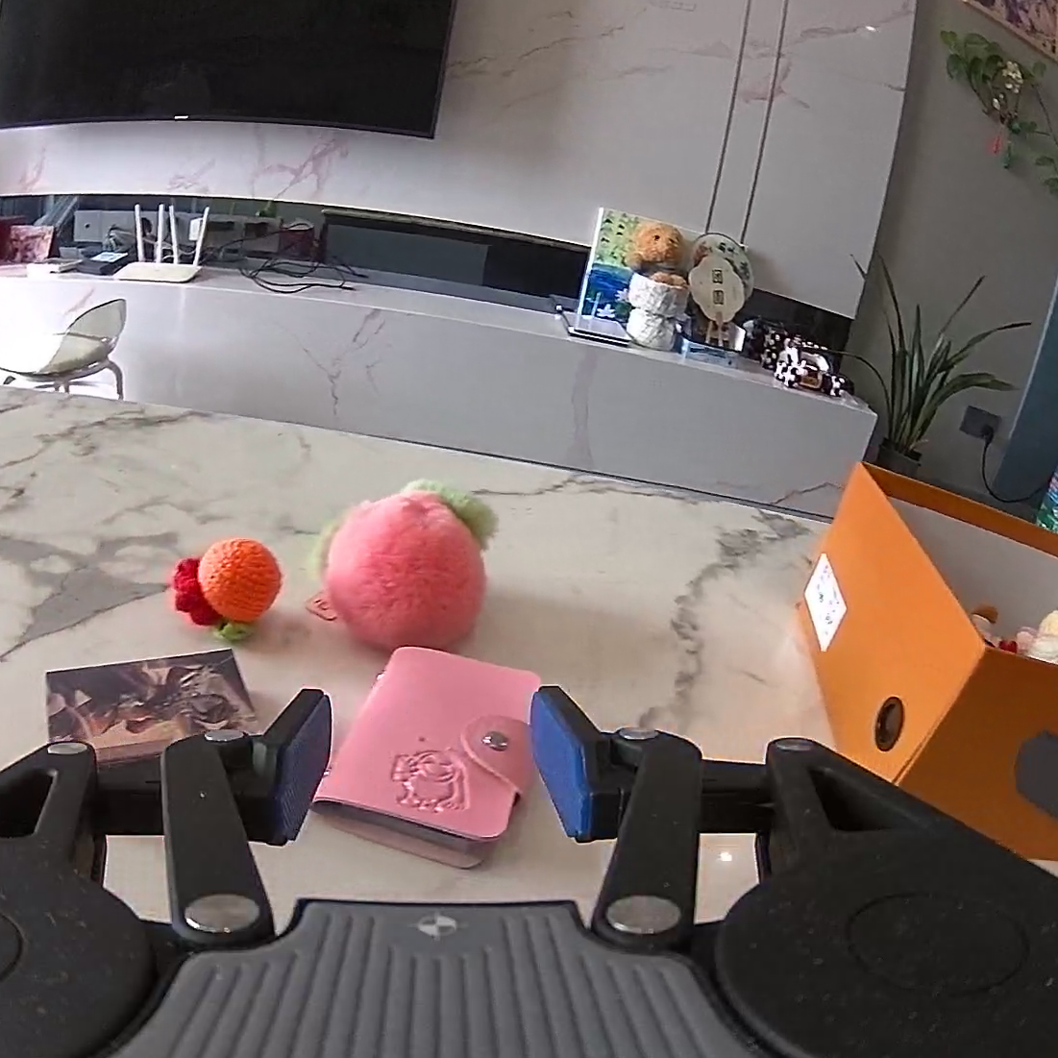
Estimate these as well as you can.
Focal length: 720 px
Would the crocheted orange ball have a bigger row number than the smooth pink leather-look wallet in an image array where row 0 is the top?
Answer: No
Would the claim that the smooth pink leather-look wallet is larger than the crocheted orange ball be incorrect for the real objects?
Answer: No
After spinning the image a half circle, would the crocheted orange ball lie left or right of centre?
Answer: Right
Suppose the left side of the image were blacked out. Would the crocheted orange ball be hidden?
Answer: Yes
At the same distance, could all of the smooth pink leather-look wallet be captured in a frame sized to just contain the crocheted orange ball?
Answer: No
